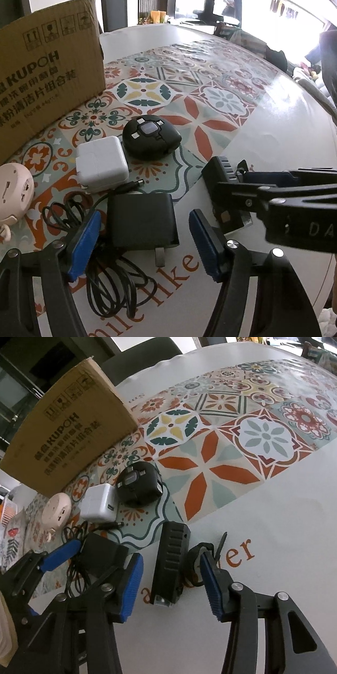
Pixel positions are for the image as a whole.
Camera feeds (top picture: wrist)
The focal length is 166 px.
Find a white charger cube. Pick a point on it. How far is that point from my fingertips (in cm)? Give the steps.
Where the fingertips would meet: at (144, 212), depth ~ 13.1 cm
White charger cube: at (101, 166), depth ~ 13.4 cm
Forward = object depth - fingertip depth = 13.4 - 13.1 = 0.3 cm
Right of the fingertips ~ -3.5 cm
Down from the fingertips ~ -3.7 cm
Distance = sqrt(forward**2 + right**2 + down**2) = sqrt(0.3**2 + (-3.5)**2 + (-3.7)**2) = 5.1 cm
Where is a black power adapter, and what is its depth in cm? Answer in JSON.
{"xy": [142, 220], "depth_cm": 11.3}
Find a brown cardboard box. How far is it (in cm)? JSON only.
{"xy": [19, 85], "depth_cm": 12.3}
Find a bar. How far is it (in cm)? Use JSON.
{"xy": [216, 169], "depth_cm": 13.9}
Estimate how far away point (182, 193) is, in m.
0.154
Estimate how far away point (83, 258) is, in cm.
7.7
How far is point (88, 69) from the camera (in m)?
0.177
